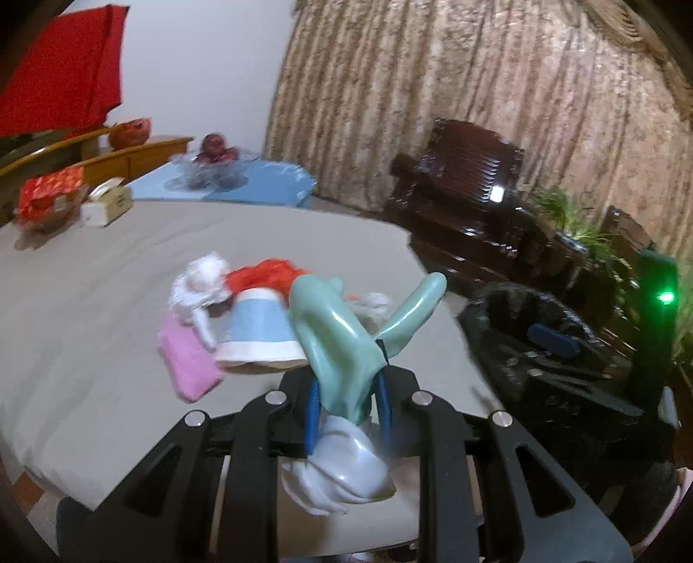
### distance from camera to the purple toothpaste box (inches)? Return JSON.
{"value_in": null}

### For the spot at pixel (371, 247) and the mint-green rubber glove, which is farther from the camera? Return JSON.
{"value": "spot at pixel (371, 247)"}

